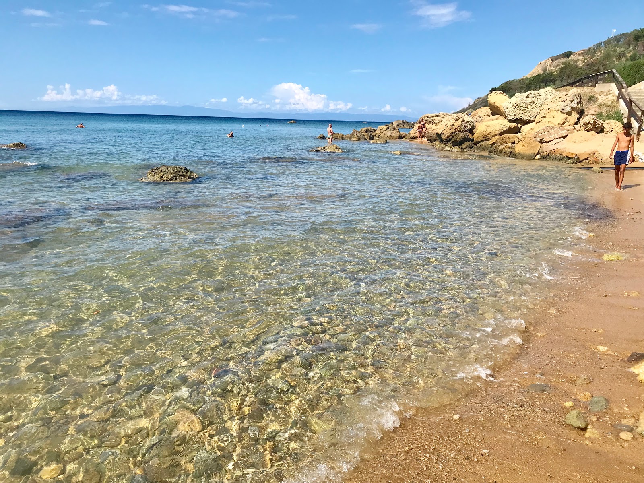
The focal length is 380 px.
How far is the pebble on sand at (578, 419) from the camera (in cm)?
334.6
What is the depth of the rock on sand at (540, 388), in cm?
389.5
